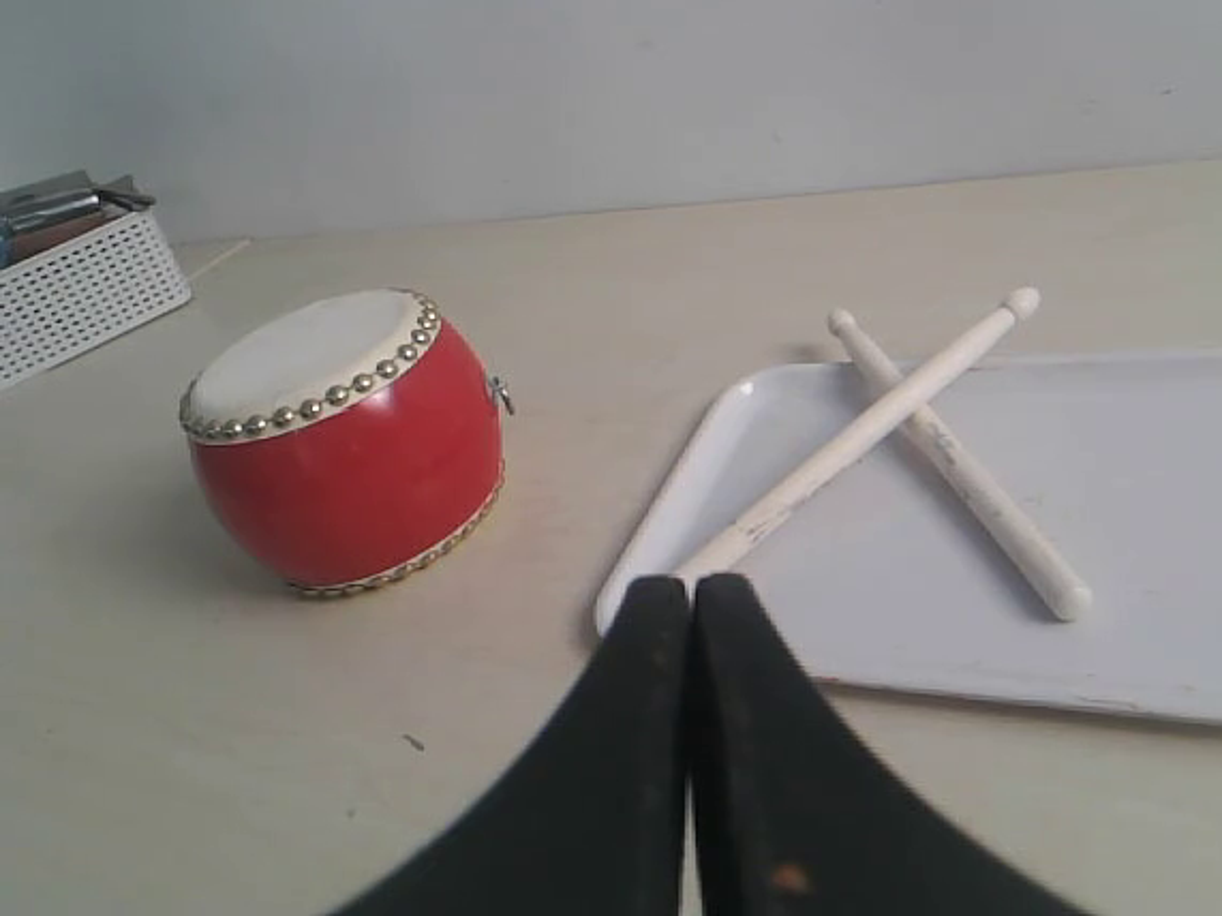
Please tell me the depth of the tray at (1182, 471) as seen from the camera. Give it in millimeters. Return JSON.
Answer:
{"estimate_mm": 408}
Can the hand, opened 80 mm, get around the red drum at (339, 429)? Return JSON.
Answer:
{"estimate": false}
Please tell me the depth of the red drum at (339, 429) as seen from the camera. Give it in millimeters. Return JSON.
Answer:
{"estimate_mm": 439}
What's the depth of the white basket at (112, 279) in this frame? Give it in millimeters. Return JSON.
Answer:
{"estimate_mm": 900}
